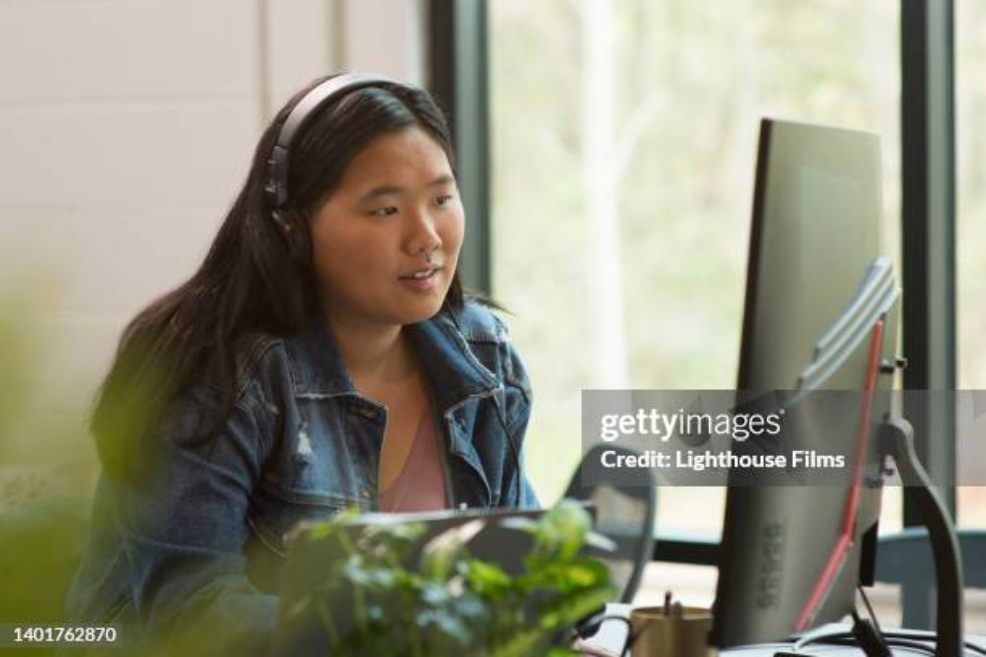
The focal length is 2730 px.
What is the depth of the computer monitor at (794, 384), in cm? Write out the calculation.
Edge pixels: (837, 128), (787, 640)
True size ≈ 38.4 cm
Apparent size = √((837 - 787)² + (640 - 128)²) = 514 px
Distance = focal length × true size / apparent size = 2730 × 38.4 / 514 = 204.0 cm
